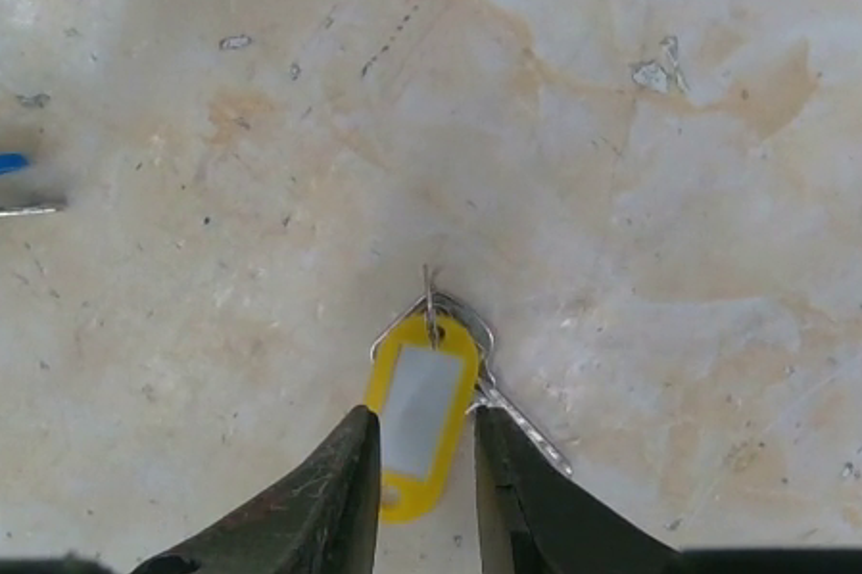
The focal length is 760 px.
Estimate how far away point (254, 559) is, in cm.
7.5
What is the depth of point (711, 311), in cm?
16.6
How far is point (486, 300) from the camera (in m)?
0.164
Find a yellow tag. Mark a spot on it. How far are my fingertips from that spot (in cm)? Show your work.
Where the fingertips would meet: at (432, 421), depth ~ 14.9 cm
Yellow tag: at (419, 390), depth ~ 16.5 cm
Forward = object depth - fingertip depth = 16.5 - 14.9 = 1.6 cm
Right of the fingertips ~ -0.3 cm
Down from the fingertips ~ -0.5 cm
Distance = sqrt(forward**2 + right**2 + down**2) = sqrt(1.6**2 + (-0.3)**2 + (-0.5)**2) = 1.7 cm
